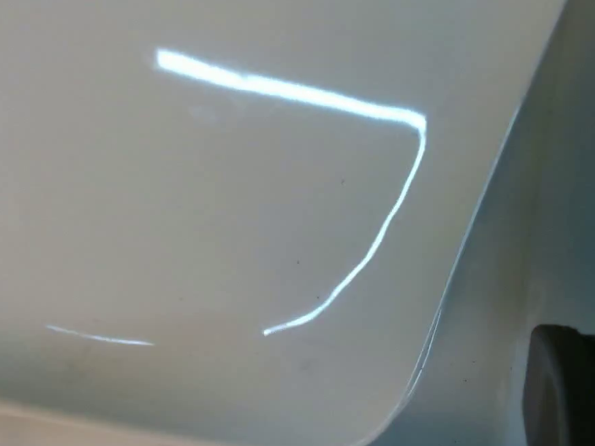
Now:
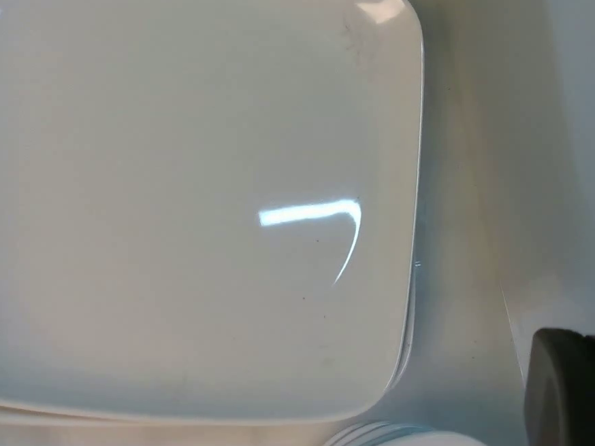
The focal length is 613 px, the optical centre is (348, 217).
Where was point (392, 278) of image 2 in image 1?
[421, 268]
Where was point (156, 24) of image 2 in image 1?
out of view
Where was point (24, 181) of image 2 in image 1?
out of view
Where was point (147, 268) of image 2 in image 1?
[53, 148]
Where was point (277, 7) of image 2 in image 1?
out of view
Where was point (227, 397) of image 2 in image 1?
[139, 394]
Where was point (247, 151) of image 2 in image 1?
[268, 8]
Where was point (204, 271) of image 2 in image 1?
[149, 180]
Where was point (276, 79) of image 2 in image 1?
out of view
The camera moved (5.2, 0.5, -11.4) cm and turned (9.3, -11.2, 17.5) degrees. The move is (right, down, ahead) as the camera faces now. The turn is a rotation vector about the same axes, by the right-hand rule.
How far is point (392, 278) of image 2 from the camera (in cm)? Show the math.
Same point in image 1: (421, 268)
Lens distortion: small
Corrected for the turn = (421, 268) rotated by (-9.3, 11.2, -17.5) degrees = (578, 328)
Shift in x = 578 - 392 = 186 px
Pixels from centre = 578 - 348 = 230 px
Depth = (focal length * move right - pixels from centre * move ahead) / shift = (613 * 5.2 - 230 * (-11.4)) / 186 = (3187.6 - (-2622)) / 186 = 5809.6 / 186 = 31.2 cm
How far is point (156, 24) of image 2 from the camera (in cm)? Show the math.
Same point in image 1: out of view, so can't triangulate
Estimated depth ~ 31.5 cm
